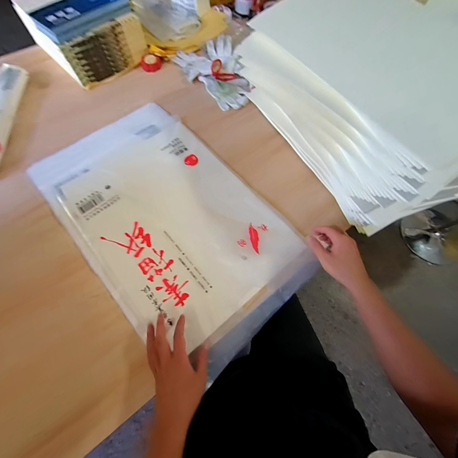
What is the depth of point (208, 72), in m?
0.723
